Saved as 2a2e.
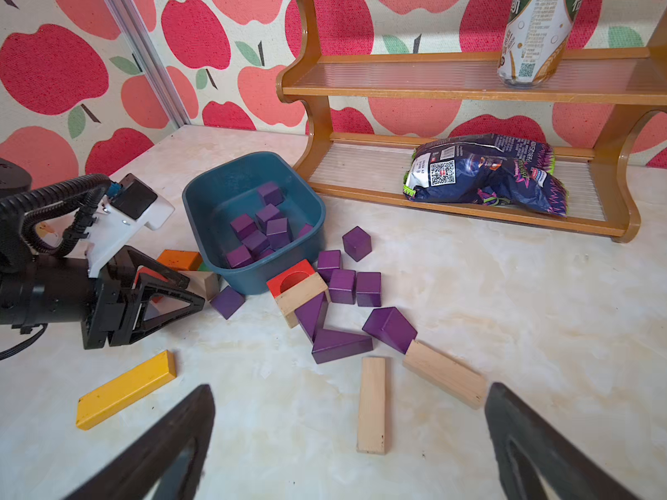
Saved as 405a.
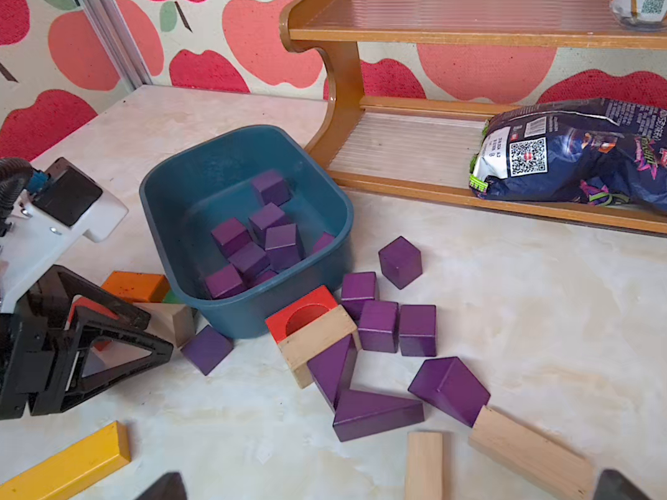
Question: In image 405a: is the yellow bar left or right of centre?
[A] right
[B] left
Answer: [B] left

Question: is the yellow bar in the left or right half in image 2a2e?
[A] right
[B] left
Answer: [B] left

